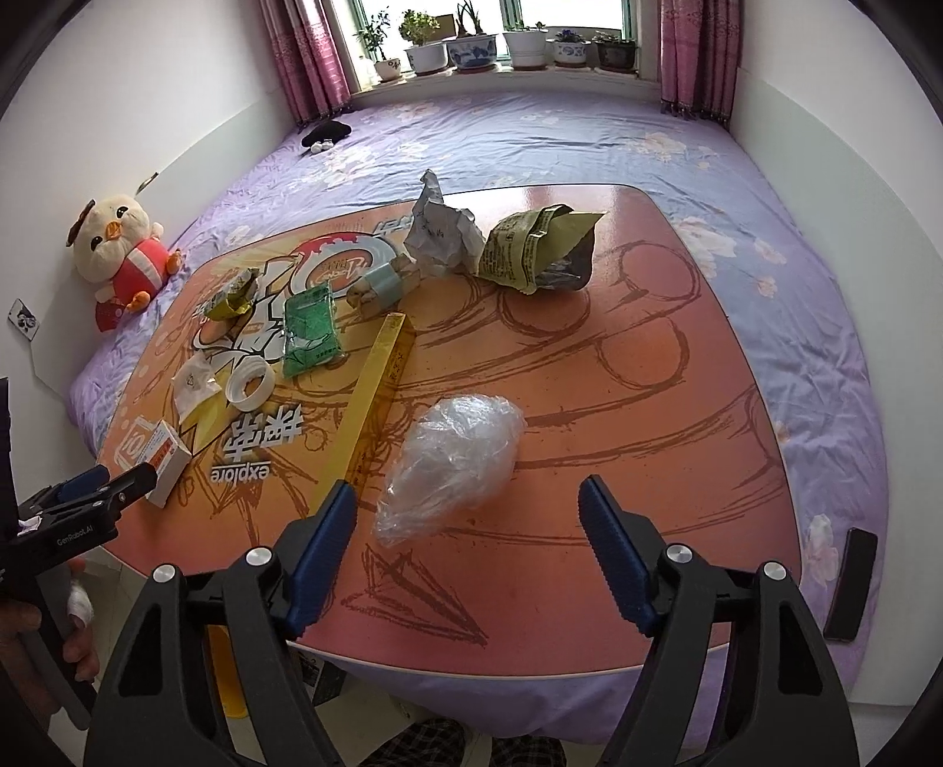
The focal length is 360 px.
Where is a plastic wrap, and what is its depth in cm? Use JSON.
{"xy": [460, 451], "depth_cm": 13.2}
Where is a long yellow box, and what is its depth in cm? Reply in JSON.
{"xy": [352, 451], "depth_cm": 16.8}
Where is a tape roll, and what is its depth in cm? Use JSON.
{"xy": [250, 369], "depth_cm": 23.1}
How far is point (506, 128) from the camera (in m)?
1.03
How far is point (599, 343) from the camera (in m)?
0.20
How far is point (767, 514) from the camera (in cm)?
12.8
